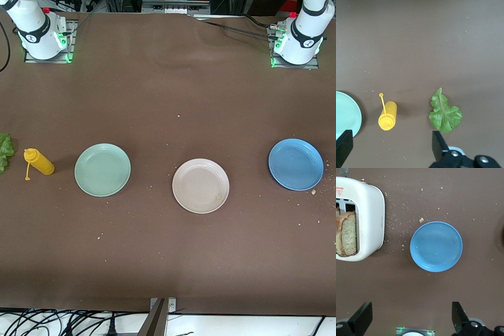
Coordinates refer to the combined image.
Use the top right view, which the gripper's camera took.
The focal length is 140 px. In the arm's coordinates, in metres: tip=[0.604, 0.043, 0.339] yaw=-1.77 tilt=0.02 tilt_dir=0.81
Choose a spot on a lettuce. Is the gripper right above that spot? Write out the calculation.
Lettuce: pixel (443, 113)
Spot straight below the gripper: (400, 91)
Error right in the image ≈ 0.157 m
Error up in the image ≈ -0.085 m
Image right, in the arm's axes = (cos(yaw), sin(yaw)) = (cos(-1.77), sin(-1.77)) = (-0.198, -0.980)
Image up, in the arm's axes = (-sin(yaw), cos(yaw)) = (0.980, -0.198)
Move = error right × image right + error up × image up = 0.157 × (-0.198, -0.980) + (-0.085) × (0.980, -0.198) = (-0.114, -0.137) m
Goal = tip + move = (0.604, 0.043) + (-0.114, -0.137) = (0.490, -0.094) m
Distance to move = √((-0.114)² + (-0.137)²) = 0.178 m
Lined up (within 0.02 m)? 0.178 ≥ 0.02, so no
